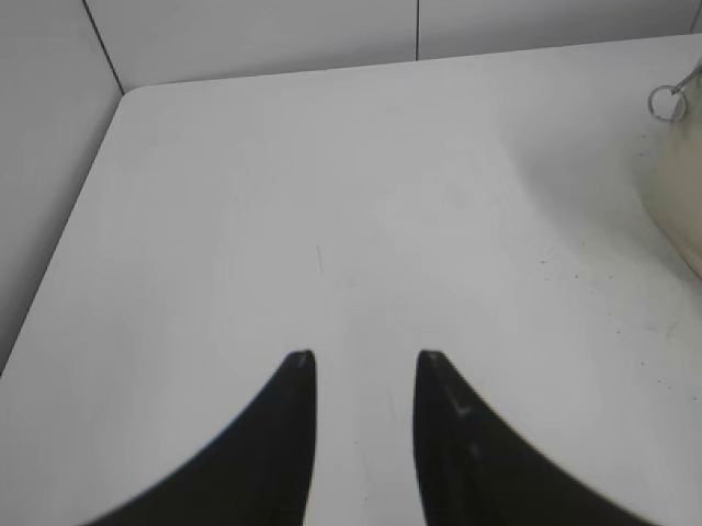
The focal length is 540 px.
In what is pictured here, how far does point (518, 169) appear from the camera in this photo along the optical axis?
54.4 cm

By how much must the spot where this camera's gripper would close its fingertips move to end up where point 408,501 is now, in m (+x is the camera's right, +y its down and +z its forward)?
(0.033, 0.126, 0.214)

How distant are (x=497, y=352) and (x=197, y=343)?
0.754ft

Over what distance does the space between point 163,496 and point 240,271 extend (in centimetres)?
41.2

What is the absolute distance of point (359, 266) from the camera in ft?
1.53

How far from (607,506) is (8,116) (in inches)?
21.45

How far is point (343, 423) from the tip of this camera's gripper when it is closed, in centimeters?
26.7

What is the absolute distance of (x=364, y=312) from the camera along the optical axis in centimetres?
43.4

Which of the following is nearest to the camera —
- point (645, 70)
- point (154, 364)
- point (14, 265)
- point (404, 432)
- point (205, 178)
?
point (404, 432)

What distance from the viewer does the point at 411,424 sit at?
36.8 centimetres

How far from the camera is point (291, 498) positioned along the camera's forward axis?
8.8cm

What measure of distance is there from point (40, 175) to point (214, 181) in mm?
159

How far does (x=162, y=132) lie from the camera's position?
0.63 metres

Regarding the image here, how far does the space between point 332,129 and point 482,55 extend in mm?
242

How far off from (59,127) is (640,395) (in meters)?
0.57

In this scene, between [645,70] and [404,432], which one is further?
[645,70]

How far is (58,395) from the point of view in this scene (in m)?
0.40

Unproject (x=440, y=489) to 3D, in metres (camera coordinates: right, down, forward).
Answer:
(0.015, 0.041, 0.090)

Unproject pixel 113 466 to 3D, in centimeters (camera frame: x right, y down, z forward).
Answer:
(-15.8, 14.7, 36.1)

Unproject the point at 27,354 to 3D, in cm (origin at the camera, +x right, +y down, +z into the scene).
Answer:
(-25.3, 8.6, 42.7)

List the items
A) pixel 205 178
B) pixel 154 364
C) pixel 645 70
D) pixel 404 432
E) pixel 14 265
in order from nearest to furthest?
pixel 404 432, pixel 154 364, pixel 14 265, pixel 205 178, pixel 645 70

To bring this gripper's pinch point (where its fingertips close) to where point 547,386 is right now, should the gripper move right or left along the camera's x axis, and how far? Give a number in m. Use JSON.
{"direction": "right", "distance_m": 0.136}

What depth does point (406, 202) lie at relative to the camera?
1.706 ft

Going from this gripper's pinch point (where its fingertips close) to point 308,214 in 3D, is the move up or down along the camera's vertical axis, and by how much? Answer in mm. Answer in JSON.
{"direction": "up", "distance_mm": 62}

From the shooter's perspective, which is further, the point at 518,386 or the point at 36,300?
the point at 36,300

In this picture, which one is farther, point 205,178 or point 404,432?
point 205,178

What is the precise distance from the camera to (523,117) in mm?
603
